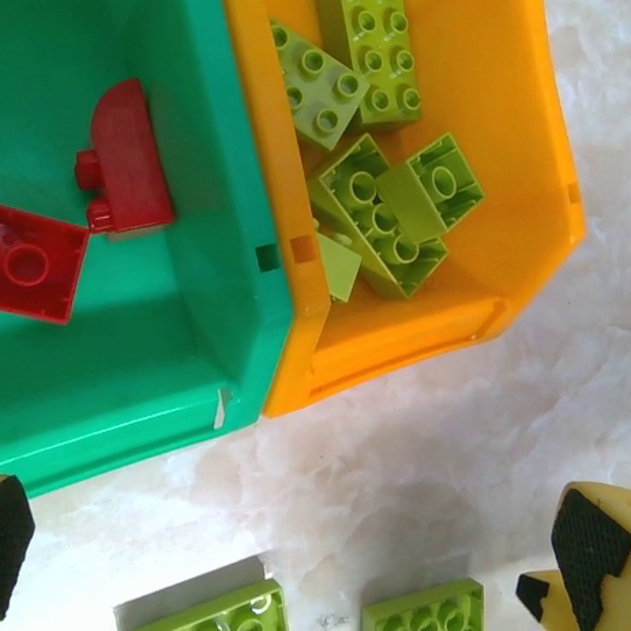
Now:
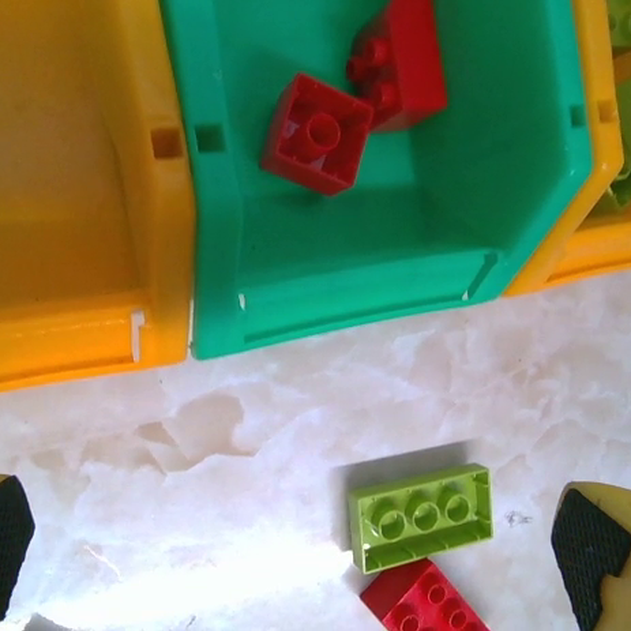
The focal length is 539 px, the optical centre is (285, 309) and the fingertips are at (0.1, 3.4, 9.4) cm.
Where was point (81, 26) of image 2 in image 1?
out of view
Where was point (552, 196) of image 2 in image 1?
[257, 343]
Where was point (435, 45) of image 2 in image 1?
[154, 154]
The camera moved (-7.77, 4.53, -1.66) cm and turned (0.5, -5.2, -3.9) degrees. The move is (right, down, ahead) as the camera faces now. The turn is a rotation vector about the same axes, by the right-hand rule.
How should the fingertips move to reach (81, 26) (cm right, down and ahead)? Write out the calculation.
In image 1: out of view, so can't triangulate
Estimated depth ≈ 18.4 cm
Right of the camera ≈ -7.1 cm
Down from the camera ≈ -9.8 cm
Offset = (right, down, depth) − fingertips = (-7.1, -9.8, 18.4) − (0.1, 3.4, 9.4) = (-7.2, -13.2, 9.0) cm
Between the fingers? no
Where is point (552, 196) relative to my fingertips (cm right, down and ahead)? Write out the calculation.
In image 1: (257, 343)
Lens distortion: small
Corrected for the turn = (257, 343) rotated by (-0.5, 5.2, 3.9) degrees = (304, 347)
Disparity in x = 304 − 552 = -248 px
Pixels from centre = 304 − 285 = 19 px
Depth = (focal length × move right − pixels from centre × move ahead) ÷ disparity = (539 × (-7.77) − 19 × (-1.66)) ÷ (-248) = (-4188.03 − (-31.54)) ÷ (-248) = -4156.49 ÷ (-248) = 16.8 cm
Right of the camera = (x − centre x) × depth ÷ focal length = (552 − 285) × 16.8 ÷ 539 = 8.3 cm
Down from the camera = (y − centre y) × depth ÷ focal length = (196 − 309) × 16.8 ÷ 539 = -3.5 cm
Offset = (right, down, depth) − fingertips = (8.3, -3.5, 16.8) − (0.1, 3.4, 9.4) = (8.2, -6.9, 7.4) cm
Between the fingers? no
